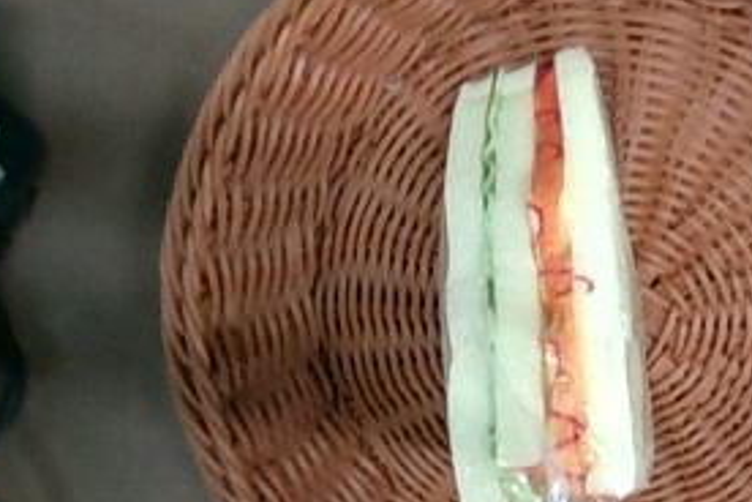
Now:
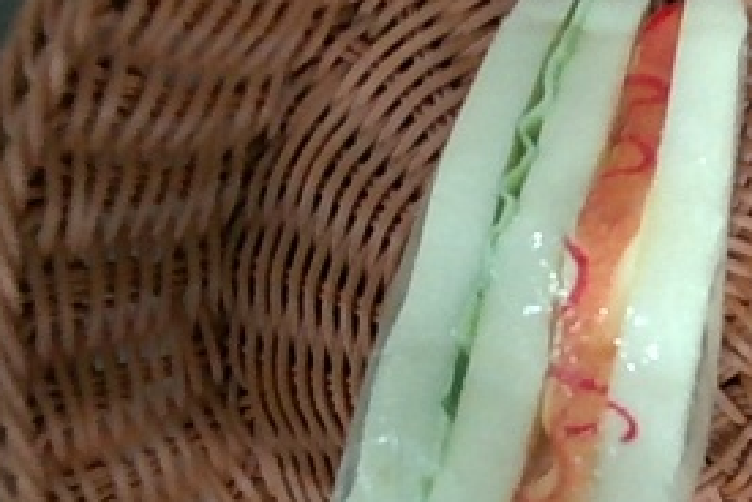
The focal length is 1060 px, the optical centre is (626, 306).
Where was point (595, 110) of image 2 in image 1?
[522, 134]
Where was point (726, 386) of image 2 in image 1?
[651, 286]
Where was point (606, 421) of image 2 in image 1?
[576, 285]
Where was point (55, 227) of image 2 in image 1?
[218, 309]
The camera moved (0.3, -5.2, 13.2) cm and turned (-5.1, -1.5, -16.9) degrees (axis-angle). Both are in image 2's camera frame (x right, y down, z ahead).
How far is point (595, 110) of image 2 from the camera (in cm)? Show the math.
Same point in image 1: (522, 134)
Lens distortion: small
Without the rotation = (522, 134) rotated by (5.1, 1.5, 16.9) degrees = (617, 18)
Disparity in y = 18 - 110 = -92 px
Pixels from centre = 18 - 306 = -288 px
Depth = (focal length * move down - pixels from centre * move ahead) / disparity = (1060 * (-5.2) - (-288) * 13.2) / (-92) = (-5512 - (-3801.6)) / (-92) = -1710.4 / (-92) = 18.6 cm
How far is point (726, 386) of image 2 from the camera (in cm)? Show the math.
Same point in image 1: (651, 286)
Lens distortion: small
Without the rotation = (651, 286) rotated by (5.1, 1.5, 16.9) degrees = (697, 205)
Disparity in y = 205 - 386 = -181 px
Pixels from centre = 205 - 306 = -101 px
Depth = (focal length * move down - pixels from centre * move ahead) / disparity = (1060 * (-5.2) - (-101) * 13.2) / (-181) = (-5512 - (-1333.2)) / (-181) = -4178.8 / (-181) = 23.1 cm
